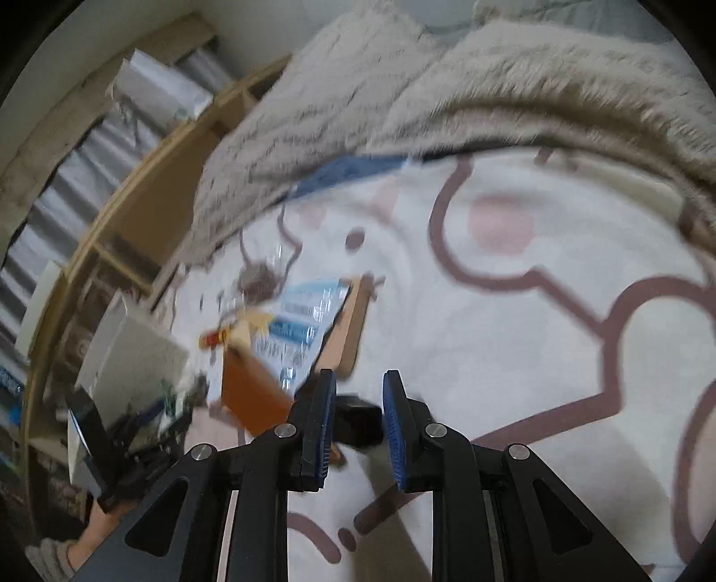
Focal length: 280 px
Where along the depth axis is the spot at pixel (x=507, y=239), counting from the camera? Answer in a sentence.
From the lens, the spot at pixel (x=507, y=239) is about 14.7 cm away.
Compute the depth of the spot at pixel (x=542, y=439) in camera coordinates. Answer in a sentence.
The camera is separated from the spot at pixel (x=542, y=439) by 8.9 cm.
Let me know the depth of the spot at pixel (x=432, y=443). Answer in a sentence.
The z-distance from the camera to the spot at pixel (x=432, y=443) is 7.1 cm.
